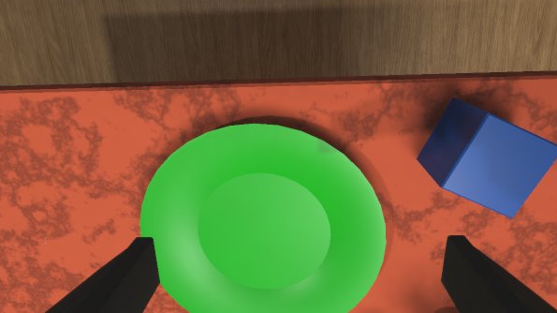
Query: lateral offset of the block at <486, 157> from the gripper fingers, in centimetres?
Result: right: 9.8 centimetres
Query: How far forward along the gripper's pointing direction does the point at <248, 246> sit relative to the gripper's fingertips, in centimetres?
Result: 11.5 centimetres
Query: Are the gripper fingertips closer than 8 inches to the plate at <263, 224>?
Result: yes
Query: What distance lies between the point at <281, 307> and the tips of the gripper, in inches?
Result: 6.5 inches
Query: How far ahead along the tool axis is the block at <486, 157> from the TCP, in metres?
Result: 0.066 metres
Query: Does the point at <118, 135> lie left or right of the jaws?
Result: left
